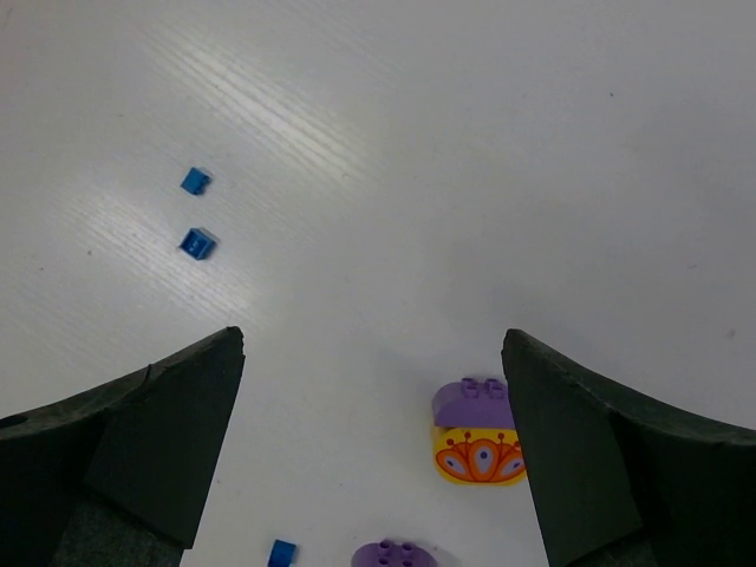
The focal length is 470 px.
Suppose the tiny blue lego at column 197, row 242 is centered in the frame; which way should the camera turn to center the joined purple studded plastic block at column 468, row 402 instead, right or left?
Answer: Right
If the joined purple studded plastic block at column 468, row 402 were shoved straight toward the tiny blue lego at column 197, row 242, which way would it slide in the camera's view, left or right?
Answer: Left
